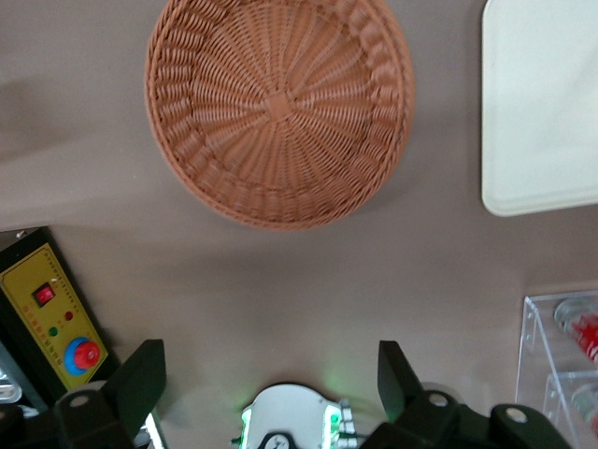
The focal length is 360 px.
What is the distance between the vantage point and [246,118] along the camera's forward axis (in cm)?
44.2

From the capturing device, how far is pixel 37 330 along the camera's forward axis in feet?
1.670

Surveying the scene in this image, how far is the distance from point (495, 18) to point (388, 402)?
16.48 inches

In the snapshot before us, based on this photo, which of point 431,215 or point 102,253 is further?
point 102,253

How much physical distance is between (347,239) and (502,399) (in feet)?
1.380

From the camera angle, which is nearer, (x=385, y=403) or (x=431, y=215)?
(x=385, y=403)

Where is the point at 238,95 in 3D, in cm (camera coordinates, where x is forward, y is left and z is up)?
(43.1, 7.5, 15.9)

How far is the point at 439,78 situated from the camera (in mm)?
413

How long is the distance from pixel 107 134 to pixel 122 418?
457 millimetres

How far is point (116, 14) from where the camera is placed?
1.361 feet

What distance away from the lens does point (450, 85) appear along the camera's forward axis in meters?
0.416

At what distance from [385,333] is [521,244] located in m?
0.242

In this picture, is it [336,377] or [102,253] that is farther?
[336,377]

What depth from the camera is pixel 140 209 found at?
1.725 feet

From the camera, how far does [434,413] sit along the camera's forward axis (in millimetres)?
98

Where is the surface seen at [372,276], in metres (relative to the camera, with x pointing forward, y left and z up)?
(0.542, -0.106, -0.070)

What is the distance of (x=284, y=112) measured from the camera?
0.434 metres
